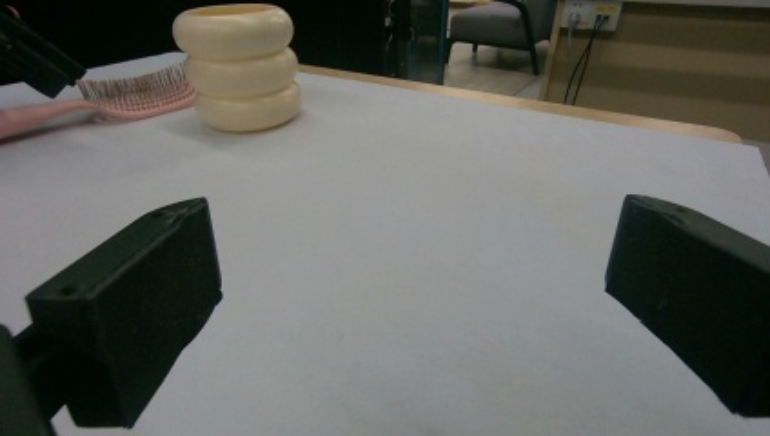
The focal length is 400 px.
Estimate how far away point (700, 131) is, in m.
0.42
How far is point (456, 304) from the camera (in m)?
0.19
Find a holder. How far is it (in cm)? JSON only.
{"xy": [236, 68], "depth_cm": 33.6}
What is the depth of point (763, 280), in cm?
6.0
